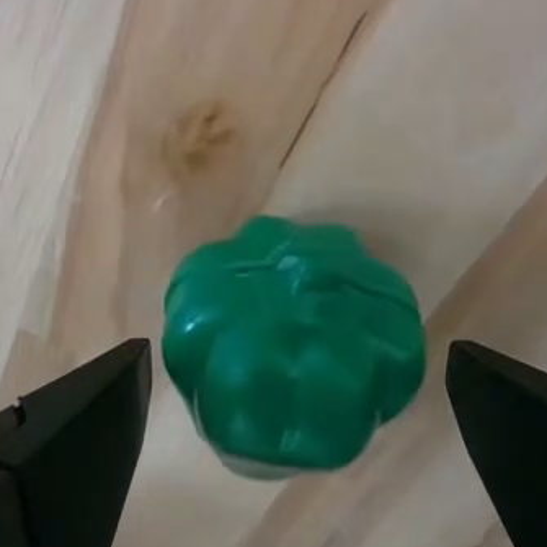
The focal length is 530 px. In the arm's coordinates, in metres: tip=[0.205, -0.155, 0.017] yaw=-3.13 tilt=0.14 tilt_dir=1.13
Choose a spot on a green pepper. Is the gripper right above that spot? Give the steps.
Green pepper: pixel (293, 343)
Going straight down, the gripper lands at: (301, 361)
Gap right in the picture ≈ -0.003 m
Gap up in the picture ≈ 0.012 m
Picture right, in the arm's axes = (cos(yaw), sin(yaw)) = (cos(-3.13), sin(-3.13)) = (-1.000, -0.012)
Picture up, in the arm's axes = (-sin(yaw), cos(yaw)) = (0.012, -1.000)
Move = gap right * picture right + gap up * picture up = -0.003 * (-1.000, -0.012) + 0.012 * (0.012, -1.000) = (0.003, -0.012) m
Target = tip + move = (0.205, -0.155) + (0.003, -0.012) = (0.208, -0.167) m
Length of the move = sqrt(0.003^2 + (-0.012)^2) = 0.012 m
Lined up (within 0.02 m)? 0.012 < 0.02, so yes
